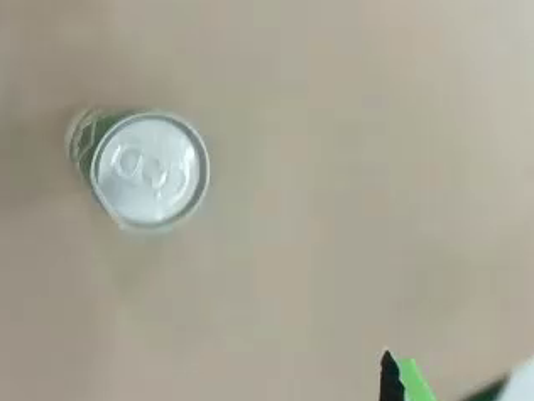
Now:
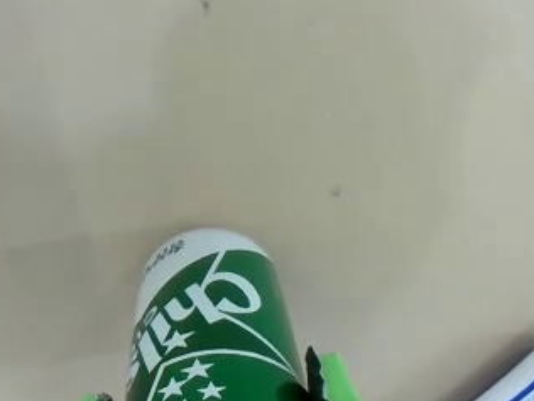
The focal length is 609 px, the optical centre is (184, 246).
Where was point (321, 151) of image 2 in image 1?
[154, 58]
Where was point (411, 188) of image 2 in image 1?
[208, 74]
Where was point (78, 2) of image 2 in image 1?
out of view
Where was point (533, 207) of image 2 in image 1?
[285, 77]
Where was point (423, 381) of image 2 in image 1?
[248, 201]
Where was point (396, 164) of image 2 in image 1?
[196, 61]
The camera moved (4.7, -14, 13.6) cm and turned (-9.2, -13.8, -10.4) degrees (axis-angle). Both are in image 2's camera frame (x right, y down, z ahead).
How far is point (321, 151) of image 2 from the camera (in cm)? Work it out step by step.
In image 1: (154, 58)
Lens distortion: too large to triangulate
Depth ≈ 21.1 cm
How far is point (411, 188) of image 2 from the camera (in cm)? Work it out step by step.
In image 1: (208, 74)
Lens distortion: too large to triangulate
Depth ≈ 21.7 cm
